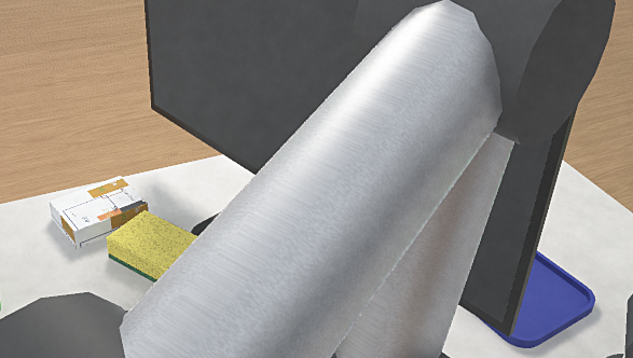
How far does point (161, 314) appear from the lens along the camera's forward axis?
0.298 meters

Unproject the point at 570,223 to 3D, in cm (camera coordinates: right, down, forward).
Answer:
(32.0, 5.6, 99.1)

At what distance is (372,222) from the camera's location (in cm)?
33.8

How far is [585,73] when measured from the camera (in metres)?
0.459

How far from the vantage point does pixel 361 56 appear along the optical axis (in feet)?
1.544

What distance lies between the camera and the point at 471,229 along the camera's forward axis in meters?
0.483

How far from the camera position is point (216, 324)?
0.964 feet

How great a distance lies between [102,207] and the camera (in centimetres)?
91.6

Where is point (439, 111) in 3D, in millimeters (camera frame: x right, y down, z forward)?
(59, -32, 373)

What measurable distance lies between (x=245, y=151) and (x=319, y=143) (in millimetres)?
555

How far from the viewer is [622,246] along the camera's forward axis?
960mm

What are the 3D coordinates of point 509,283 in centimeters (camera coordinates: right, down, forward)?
(17.0, 9.2, 69.5)

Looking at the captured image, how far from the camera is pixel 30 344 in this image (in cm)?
28.2
